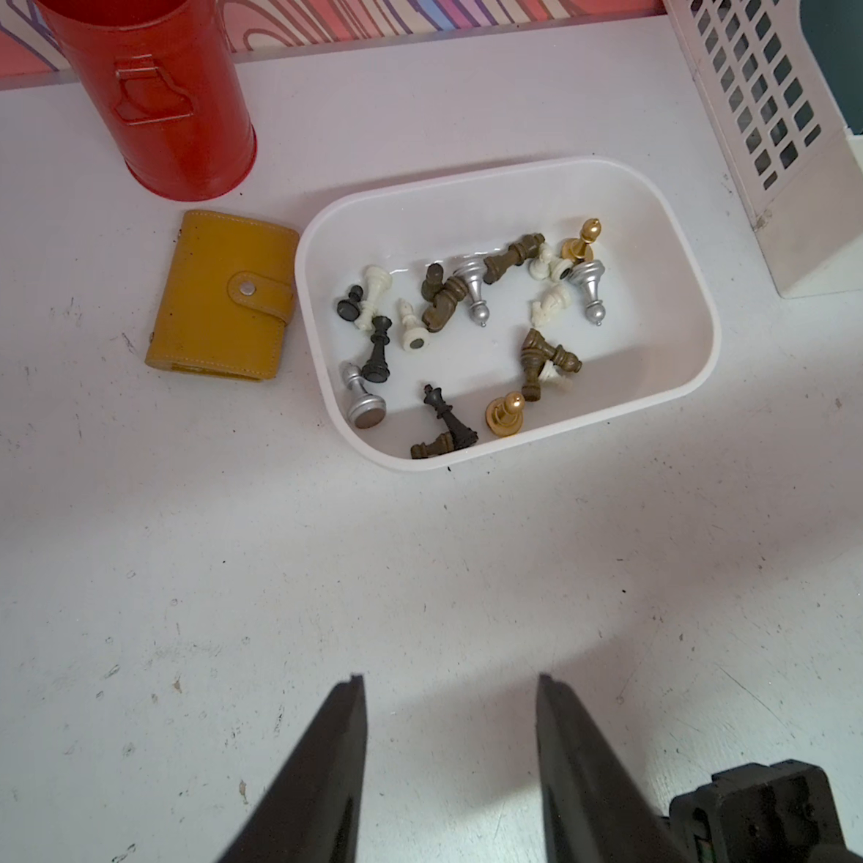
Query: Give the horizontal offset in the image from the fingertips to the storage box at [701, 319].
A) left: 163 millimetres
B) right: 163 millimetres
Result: B)
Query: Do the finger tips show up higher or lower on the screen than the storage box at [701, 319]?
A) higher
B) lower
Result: B)
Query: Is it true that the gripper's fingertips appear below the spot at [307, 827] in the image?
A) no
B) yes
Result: A)
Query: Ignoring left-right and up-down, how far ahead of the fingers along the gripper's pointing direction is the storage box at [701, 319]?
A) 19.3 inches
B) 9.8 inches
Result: B)
